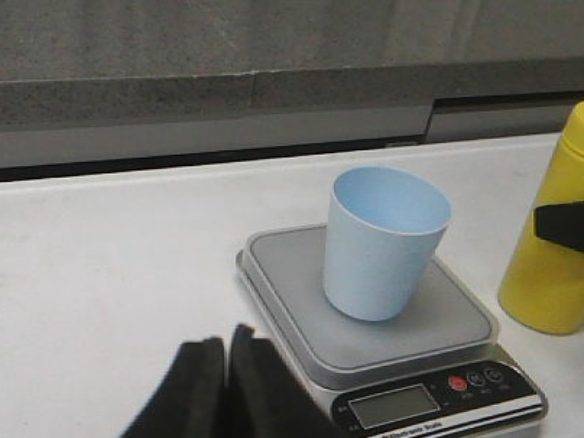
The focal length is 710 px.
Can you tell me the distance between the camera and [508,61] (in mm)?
753

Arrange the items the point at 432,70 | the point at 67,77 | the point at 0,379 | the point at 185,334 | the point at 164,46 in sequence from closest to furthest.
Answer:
the point at 0,379 → the point at 185,334 → the point at 67,77 → the point at 164,46 → the point at 432,70

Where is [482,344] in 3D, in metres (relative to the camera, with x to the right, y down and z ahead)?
(0.125, 0.083, 0.484)

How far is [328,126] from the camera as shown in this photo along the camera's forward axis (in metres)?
0.727

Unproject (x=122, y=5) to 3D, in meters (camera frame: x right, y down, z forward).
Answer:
(-0.178, -0.224, 0.732)

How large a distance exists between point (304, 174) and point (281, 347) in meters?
0.254

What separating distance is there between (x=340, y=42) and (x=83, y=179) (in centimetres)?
29.5

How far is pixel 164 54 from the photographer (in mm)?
640

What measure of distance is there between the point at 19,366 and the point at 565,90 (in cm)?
67.0

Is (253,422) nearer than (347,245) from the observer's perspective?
Yes

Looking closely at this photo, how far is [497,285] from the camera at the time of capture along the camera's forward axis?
23.56 inches

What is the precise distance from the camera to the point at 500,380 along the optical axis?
476mm

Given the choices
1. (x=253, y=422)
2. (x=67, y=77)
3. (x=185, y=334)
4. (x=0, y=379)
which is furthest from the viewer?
(x=67, y=77)

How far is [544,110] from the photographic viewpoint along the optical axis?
84.0cm

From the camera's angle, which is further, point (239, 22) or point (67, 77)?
point (239, 22)

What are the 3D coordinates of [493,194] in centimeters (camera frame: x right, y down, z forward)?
(19.6, -2.4, 71.8)

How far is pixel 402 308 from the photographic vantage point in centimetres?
48.7

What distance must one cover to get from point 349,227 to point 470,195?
0.313 meters

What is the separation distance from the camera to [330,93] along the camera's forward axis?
0.685 meters

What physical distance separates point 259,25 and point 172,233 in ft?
0.882

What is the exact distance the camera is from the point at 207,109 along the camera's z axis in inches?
25.07

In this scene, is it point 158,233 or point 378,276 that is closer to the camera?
point 378,276

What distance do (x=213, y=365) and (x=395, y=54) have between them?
649mm
